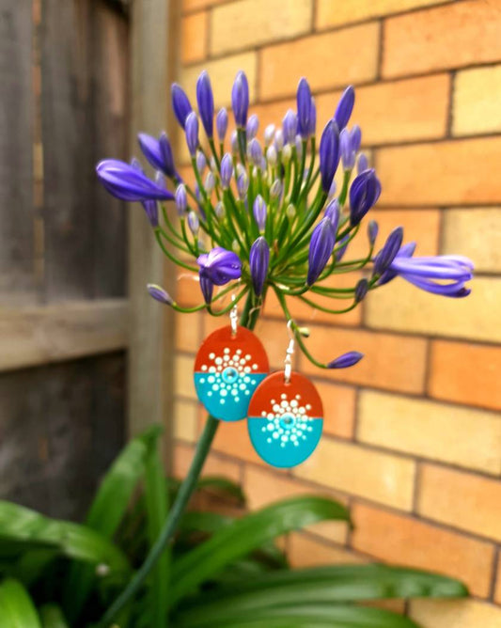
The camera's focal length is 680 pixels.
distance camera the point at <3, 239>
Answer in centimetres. 85.4 centimetres
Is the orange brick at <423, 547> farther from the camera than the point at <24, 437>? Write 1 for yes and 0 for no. 0
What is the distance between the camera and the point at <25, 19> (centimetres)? 83.4 centimetres
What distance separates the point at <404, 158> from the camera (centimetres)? 75.2 centimetres
